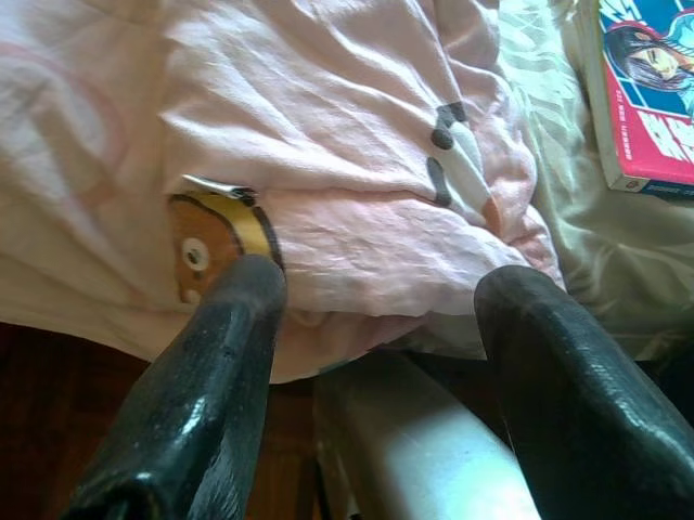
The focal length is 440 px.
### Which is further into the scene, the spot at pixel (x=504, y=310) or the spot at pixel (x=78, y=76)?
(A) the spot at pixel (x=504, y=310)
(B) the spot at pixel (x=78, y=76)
B

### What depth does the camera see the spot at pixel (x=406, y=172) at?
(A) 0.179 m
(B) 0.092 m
A

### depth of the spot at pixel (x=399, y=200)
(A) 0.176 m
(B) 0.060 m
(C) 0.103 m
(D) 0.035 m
A

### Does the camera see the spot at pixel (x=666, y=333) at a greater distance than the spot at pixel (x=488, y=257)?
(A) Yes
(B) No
A

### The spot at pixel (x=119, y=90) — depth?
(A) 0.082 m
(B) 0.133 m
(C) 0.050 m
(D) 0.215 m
D

